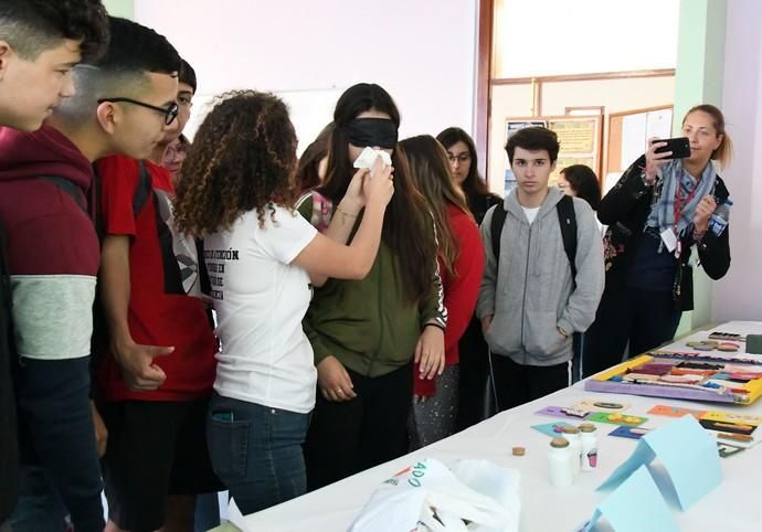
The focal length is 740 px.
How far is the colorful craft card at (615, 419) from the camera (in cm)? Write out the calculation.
Endpoints: (585, 416), (647, 420)
Actual size ≈ 13.5 cm
Size in the image = √((647 - 585)² + (420 - 416)²) = 62 px
Depth = focal length × actual size / size in the image = 740 × 13.5 / 62 = 161.1 cm
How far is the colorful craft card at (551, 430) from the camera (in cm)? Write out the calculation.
Endpoints: (532, 429), (572, 424)
Actual size ≈ 8.2 cm
Size in the image = √((572 - 532)² + (429 - 424)²) = 40 px
Depth = focal length × actual size / size in the image = 740 × 8.2 / 40 = 151.7 cm
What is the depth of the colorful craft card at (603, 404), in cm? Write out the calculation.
Endpoints: (572, 404), (627, 408)
Actual size ≈ 12.8 cm
Size in the image = √((627 - 572)² + (408 - 404)²) = 55 px
Depth = focal length × actual size / size in the image = 740 × 12.8 / 55 = 172.2 cm
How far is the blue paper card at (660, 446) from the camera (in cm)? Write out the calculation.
Endpoints: (596, 489), (716, 441)
Actual size ≈ 21.0 cm
Size in the image = √((716 - 596)² + (489 - 441)²) = 129 px
Depth = focal length × actual size / size in the image = 740 × 21.0 / 129 = 120.5 cm
